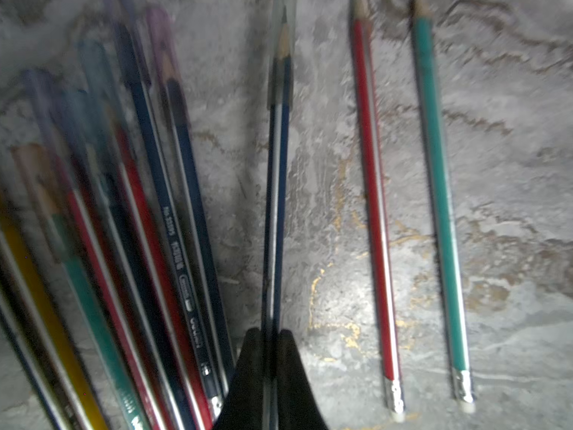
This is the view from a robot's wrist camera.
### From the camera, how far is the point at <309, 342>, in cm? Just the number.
12.1

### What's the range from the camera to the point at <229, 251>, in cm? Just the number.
11.4

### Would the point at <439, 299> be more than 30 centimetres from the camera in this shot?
No.

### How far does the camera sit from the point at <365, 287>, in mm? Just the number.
122

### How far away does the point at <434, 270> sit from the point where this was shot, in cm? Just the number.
12.6

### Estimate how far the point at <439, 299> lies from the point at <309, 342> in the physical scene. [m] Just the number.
0.065

